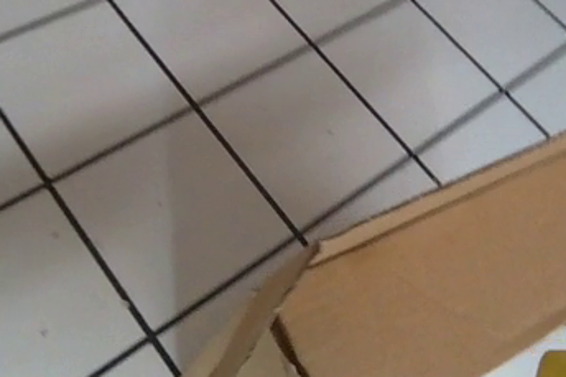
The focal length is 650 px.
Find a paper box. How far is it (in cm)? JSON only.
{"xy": [408, 305], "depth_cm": 19.5}
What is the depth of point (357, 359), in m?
0.183
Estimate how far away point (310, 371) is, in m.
0.179
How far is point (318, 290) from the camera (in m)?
0.191
